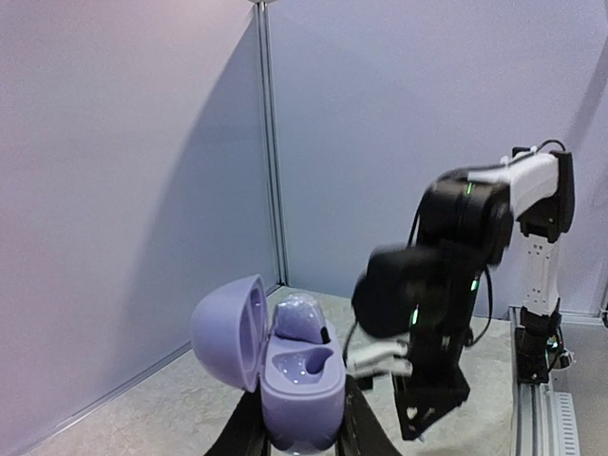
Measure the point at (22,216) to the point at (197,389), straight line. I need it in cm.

46.7 centimeters

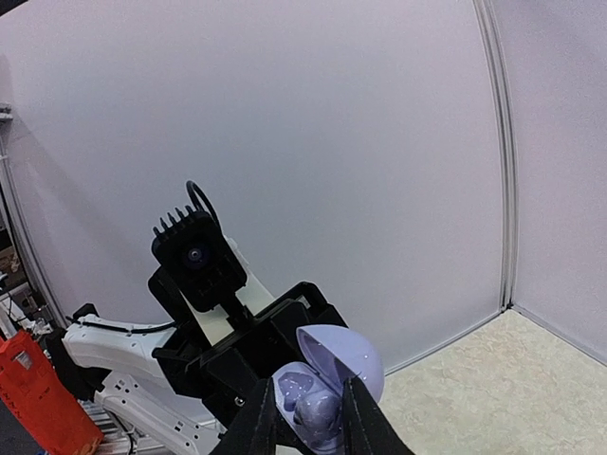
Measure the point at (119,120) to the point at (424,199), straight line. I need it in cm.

58.7 centimeters

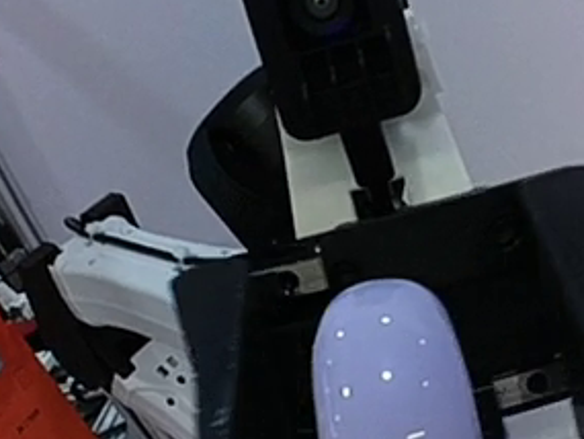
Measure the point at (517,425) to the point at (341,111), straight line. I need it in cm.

60.8 centimeters

